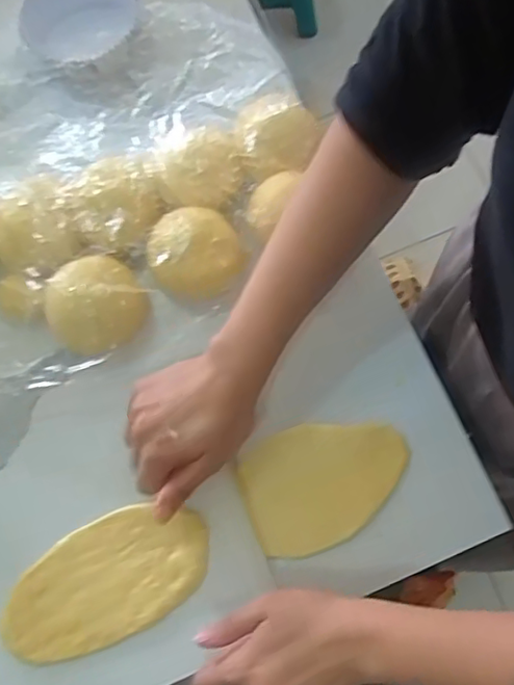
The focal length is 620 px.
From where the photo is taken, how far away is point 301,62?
4.949ft

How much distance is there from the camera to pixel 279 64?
0.499m

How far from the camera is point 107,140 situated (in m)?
0.512

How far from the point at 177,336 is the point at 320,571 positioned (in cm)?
20.2

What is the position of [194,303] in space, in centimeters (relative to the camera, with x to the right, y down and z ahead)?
(-4.6, -2.9, 47.7)

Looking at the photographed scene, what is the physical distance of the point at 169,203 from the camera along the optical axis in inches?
19.03

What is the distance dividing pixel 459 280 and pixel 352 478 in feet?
0.631

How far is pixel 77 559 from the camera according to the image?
17.58 inches

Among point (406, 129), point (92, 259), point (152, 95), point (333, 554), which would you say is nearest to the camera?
point (406, 129)

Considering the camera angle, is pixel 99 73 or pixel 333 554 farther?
pixel 99 73

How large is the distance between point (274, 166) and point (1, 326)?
0.244 m

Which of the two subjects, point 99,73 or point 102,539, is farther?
point 99,73

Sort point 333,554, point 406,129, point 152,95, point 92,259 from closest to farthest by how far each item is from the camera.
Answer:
point 406,129, point 333,554, point 92,259, point 152,95

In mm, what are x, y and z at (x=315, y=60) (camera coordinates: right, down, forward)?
(145, -664, 1500)

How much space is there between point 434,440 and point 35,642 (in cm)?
31.0

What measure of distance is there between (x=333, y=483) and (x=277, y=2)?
52.59 inches

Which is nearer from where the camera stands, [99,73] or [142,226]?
[142,226]

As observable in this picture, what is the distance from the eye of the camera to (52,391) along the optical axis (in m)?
0.470

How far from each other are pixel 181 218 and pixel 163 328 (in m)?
0.083

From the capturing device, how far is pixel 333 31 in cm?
152.4

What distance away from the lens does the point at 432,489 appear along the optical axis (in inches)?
16.93

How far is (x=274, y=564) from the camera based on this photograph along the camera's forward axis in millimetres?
428

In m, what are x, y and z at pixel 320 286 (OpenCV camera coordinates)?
(0.046, -0.039, 0.435)
